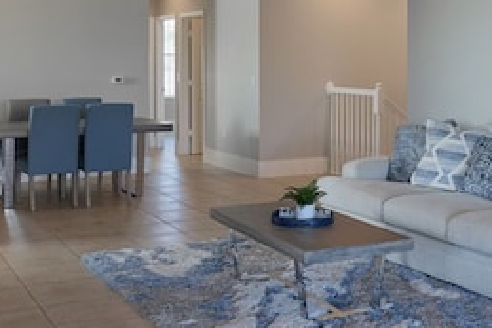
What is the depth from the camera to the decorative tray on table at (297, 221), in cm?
417.8
